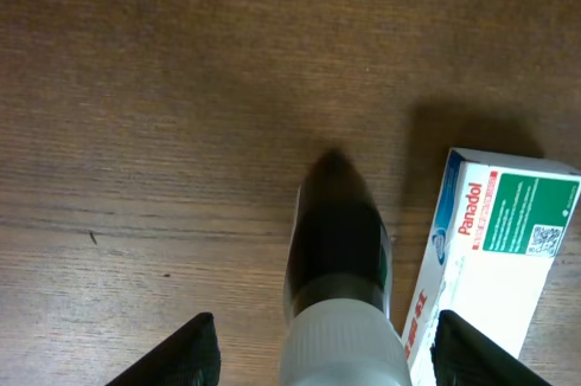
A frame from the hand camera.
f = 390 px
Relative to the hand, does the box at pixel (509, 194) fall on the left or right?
Right, no doubt.
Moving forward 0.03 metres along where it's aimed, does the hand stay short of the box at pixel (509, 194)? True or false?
true
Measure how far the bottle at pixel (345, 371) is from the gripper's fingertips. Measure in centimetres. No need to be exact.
About 2 centimetres straight-line.
